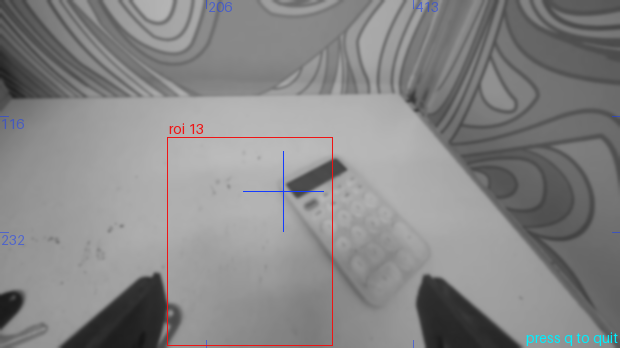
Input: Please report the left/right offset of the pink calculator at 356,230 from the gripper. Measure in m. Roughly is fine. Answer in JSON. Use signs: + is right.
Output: {"right_m": 0.06}
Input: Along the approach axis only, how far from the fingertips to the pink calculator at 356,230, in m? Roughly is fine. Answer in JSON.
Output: {"estimate_m": 0.13}
